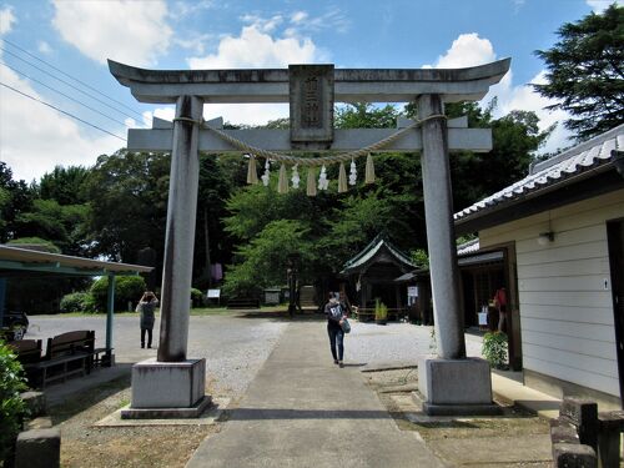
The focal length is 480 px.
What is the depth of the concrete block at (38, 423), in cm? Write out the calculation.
Opposite edges: (24, 426), (52, 424)
True span ≈ 23.8 cm
Span in the image = sqrt((52 - 24)^2 + (426 - 424)^2) = 28 px
Distance from the camera = focal length * true span / span in the image = 480 * 23.8 / 28 = 408.0 cm
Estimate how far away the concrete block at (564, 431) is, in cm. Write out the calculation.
Opposite edges: (549, 432), (577, 432)
True span ≈ 21.4 cm
Span in the image = 577 - 549 = 28 px
Distance from the camera = focal length * true span / span in the image = 480 * 21.4 / 28 = 366.9 cm
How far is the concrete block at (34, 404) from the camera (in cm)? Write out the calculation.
Opposite edges: (34, 391), (34, 417)
True span ≈ 24.2 cm
Span in the image = 417 - 391 = 26 px
Distance from the camera = focal length * true span / span in the image = 480 * 24.2 / 26 = 446.8 cm
